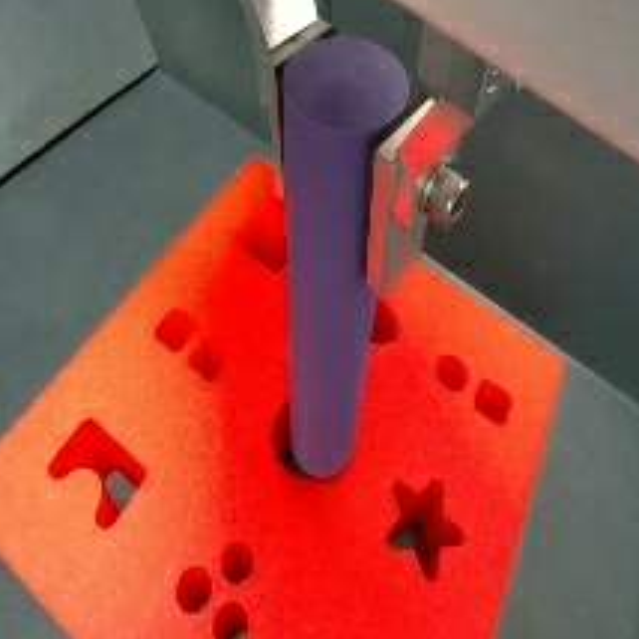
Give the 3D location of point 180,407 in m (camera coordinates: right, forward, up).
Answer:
(-0.072, 0.242, -0.034)

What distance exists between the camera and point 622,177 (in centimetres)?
28.0

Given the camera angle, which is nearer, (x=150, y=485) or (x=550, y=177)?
(x=150, y=485)

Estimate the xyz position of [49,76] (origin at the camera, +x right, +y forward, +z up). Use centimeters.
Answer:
(-23.0, 39.3, 15.6)

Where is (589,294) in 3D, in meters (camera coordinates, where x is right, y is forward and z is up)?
(0.186, 0.316, 0.013)

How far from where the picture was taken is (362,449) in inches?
9.45

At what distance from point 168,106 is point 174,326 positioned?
0.749ft

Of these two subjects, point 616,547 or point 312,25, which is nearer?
point 312,25

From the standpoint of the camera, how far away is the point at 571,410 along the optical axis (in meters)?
0.32

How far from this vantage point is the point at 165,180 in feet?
1.27

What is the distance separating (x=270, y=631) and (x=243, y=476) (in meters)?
0.05

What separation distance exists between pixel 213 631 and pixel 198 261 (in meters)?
0.16

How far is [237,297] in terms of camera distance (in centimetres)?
27.7

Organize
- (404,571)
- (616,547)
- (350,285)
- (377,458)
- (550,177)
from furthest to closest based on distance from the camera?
1. (550,177)
2. (616,547)
3. (377,458)
4. (404,571)
5. (350,285)

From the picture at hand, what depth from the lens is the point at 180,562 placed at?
0.21 meters

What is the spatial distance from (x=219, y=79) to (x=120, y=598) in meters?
0.34

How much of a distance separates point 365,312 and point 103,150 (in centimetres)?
33.1

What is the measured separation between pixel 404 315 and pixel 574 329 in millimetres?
142

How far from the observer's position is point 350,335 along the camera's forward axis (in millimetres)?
161

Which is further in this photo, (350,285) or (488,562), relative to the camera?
(488,562)

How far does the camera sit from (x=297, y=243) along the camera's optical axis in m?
0.14

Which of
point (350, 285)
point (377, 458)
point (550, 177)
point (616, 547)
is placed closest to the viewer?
point (350, 285)

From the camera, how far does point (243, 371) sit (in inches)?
10.03
